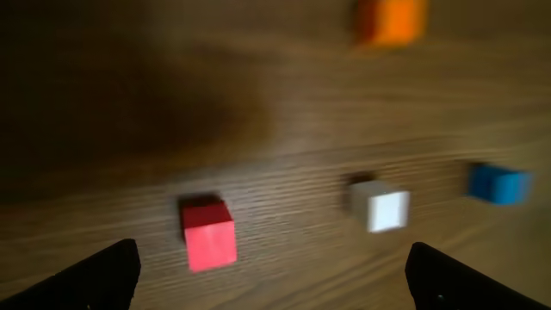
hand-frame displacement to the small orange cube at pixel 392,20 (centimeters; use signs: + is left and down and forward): [-6.1, -7.3, +10.5]
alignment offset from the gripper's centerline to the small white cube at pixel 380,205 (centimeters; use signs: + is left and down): [-6.5, +3.2]
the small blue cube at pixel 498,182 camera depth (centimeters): 22.0
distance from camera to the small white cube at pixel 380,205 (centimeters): 17.6
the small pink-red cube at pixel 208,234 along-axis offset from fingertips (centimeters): 3.7
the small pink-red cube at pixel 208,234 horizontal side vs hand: left
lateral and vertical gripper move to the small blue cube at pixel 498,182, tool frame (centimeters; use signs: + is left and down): [-17.4, +4.3]
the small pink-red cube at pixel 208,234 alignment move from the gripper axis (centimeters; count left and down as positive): [+3.4, +2.5]
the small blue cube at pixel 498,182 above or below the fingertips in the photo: above
